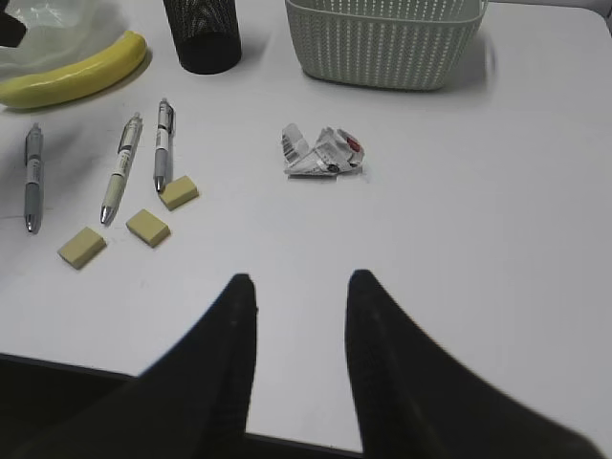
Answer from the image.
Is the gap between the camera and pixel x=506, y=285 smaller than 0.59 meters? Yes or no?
Yes.
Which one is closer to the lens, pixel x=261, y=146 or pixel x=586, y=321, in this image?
I'd say pixel x=586, y=321.
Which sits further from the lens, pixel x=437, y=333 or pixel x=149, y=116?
That would be pixel x=149, y=116.
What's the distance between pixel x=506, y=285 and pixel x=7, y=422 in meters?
They're about 0.367 meters apart.
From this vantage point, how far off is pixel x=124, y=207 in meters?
Looks like 0.421 meters.
